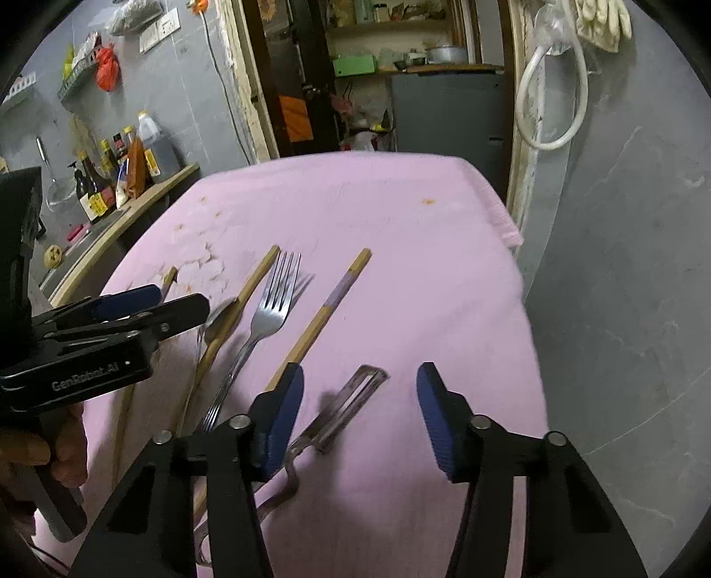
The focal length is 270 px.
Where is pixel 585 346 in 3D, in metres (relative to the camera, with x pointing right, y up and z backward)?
(0.546, -0.111, -0.479)

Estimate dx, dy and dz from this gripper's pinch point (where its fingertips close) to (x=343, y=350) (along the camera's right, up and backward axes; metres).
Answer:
(-0.010, 0.006, -0.033)

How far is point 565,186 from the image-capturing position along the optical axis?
530 mm

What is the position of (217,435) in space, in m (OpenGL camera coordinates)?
(-0.041, -0.040, -0.066)

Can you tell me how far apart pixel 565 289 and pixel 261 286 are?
0.748 meters

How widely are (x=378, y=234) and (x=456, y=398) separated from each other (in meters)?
0.176

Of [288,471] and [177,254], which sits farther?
[177,254]

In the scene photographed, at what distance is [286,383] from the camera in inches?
3.87

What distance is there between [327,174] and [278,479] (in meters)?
0.345

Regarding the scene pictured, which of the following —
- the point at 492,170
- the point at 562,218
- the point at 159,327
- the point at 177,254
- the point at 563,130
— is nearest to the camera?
the point at 159,327

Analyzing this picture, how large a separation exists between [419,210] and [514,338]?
0.162 meters

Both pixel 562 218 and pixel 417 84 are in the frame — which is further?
pixel 417 84

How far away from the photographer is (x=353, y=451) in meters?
0.120

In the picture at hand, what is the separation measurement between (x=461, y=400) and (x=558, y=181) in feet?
2.520

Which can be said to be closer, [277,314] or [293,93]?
[277,314]

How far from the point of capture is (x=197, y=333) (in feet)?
0.611

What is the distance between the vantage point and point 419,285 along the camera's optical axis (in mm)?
189

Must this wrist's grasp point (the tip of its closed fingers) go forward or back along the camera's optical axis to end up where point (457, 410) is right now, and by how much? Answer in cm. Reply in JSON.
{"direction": "back", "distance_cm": 4.6}

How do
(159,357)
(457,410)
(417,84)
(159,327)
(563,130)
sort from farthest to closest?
(417,84)
(563,130)
(159,357)
(159,327)
(457,410)

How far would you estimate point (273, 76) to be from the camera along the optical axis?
58.6cm

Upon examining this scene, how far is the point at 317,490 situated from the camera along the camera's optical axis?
0.107 metres

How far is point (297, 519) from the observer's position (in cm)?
9.7

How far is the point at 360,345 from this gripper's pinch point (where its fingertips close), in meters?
0.035

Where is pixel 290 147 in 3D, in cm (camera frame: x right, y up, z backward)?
(-21.5, 49.2, -76.4)

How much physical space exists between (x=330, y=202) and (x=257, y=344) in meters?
0.185

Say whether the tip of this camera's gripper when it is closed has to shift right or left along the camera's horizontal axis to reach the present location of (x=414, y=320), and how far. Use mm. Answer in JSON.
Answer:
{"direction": "right", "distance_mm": 35}

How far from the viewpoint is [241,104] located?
54.4cm
